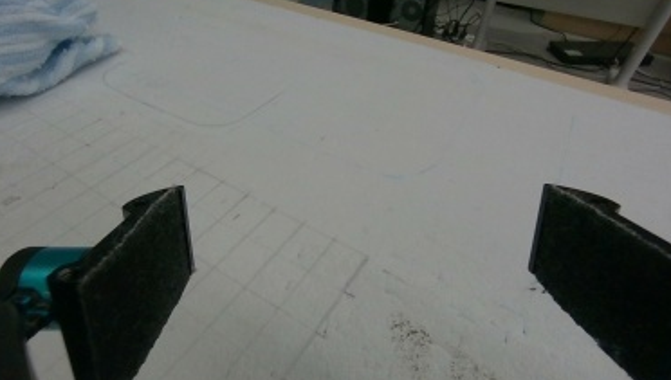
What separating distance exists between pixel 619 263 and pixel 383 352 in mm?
108

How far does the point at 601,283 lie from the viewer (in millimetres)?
79

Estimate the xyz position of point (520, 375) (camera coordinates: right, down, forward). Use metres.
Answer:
(0.073, 0.074, 0.158)

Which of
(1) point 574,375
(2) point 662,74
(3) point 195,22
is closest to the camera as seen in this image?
(1) point 574,375

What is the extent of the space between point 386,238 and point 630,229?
13.8 cm

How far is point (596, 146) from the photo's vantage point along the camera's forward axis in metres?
0.280

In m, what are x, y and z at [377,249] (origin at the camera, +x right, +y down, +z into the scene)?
(0.022, 0.031, 0.202)

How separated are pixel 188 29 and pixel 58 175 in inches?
8.72

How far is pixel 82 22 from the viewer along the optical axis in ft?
0.956

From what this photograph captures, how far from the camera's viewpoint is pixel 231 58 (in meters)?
0.341

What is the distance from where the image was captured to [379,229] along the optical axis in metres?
0.213

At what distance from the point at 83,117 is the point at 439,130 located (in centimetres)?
25.2

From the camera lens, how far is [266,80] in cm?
31.9

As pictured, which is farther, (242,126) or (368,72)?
(368,72)

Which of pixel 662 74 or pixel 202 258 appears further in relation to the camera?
pixel 662 74

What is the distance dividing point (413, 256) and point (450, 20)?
1.878 meters

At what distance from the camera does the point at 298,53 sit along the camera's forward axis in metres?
0.356

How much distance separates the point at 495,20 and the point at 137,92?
2124 millimetres

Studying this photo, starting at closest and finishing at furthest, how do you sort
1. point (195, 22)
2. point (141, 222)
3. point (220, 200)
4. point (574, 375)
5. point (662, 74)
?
point (141, 222) → point (574, 375) → point (220, 200) → point (195, 22) → point (662, 74)

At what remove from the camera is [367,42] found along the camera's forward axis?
0.383m

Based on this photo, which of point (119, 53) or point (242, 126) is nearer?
point (242, 126)

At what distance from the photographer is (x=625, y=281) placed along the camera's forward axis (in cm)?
7.3

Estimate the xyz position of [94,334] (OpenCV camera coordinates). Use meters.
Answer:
(-0.038, 0.022, 0.059)
